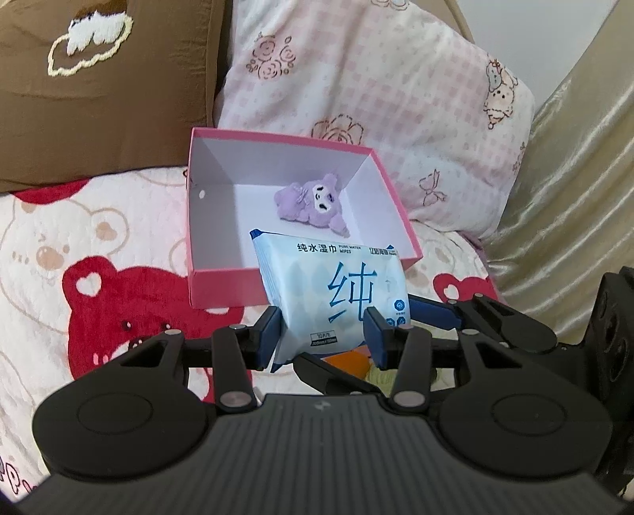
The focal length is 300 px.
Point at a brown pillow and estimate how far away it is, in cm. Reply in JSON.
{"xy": [119, 104], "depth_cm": 30.4}
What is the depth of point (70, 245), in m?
0.295
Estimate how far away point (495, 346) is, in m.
0.078
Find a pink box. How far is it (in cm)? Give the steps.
Position in the image: (236, 172)
Endpoints: (187, 218), (405, 211)
Size in the image = sqrt((405 - 187)^2 + (218 - 211)^2) = 218 px
Real size ≈ 31.5 cm
Distance = focal length * real size / size in the image = 300 * 31.5 / 218 = 43.3 cm
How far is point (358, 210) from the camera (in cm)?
50.8
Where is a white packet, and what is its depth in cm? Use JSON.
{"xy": [322, 285], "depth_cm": 16.5}
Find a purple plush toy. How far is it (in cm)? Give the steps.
Position in the image: (313, 203)
Endpoints: (279, 216), (340, 204)
Size in the image = sqrt((340 - 279)^2 + (216 - 204)^2) = 62 px
Real size ≈ 10.0 cm
Distance = focal length * real size / size in the image = 300 * 10.0 / 62 = 48.4 cm
